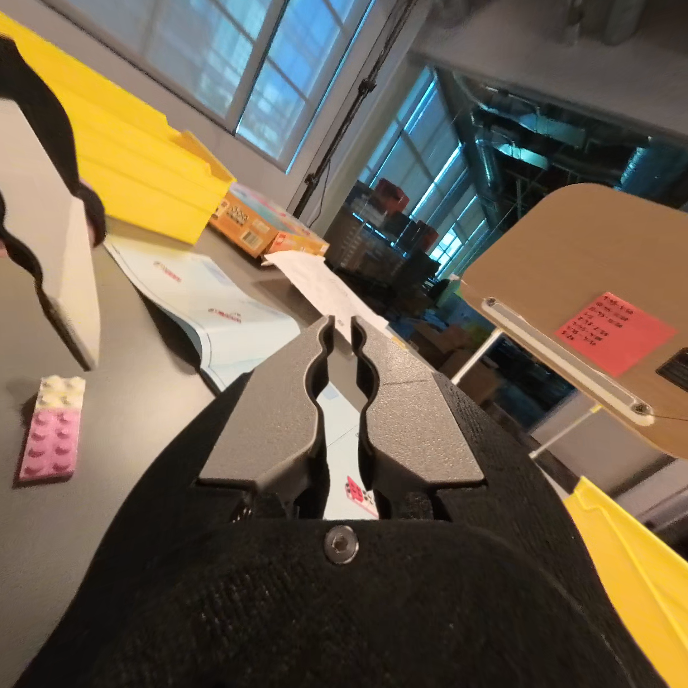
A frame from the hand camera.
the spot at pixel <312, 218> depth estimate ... 3487 mm.
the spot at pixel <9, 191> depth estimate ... 96 mm.
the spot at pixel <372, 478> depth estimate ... 77 mm.
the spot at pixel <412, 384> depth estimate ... 91 mm.
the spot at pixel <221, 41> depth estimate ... 2315 mm.
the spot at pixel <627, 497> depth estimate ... 2962 mm.
